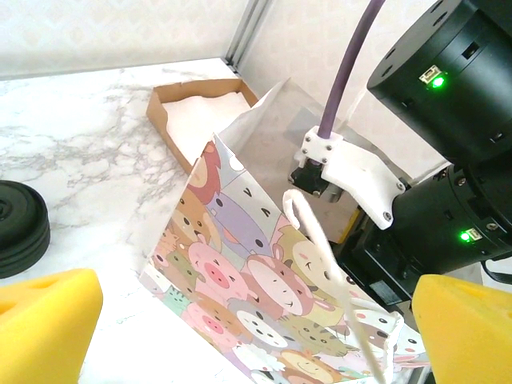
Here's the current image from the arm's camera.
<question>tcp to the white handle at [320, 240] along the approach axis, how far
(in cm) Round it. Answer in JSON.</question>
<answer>{"answer_cm": 7}</answer>
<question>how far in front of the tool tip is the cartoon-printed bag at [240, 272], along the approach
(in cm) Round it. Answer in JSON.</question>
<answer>{"answer_cm": 11}</answer>
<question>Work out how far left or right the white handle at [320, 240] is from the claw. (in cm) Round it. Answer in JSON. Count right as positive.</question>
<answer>{"right_cm": 3}</answer>
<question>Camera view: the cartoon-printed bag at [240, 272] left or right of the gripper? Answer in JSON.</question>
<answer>{"answer": "left"}</answer>
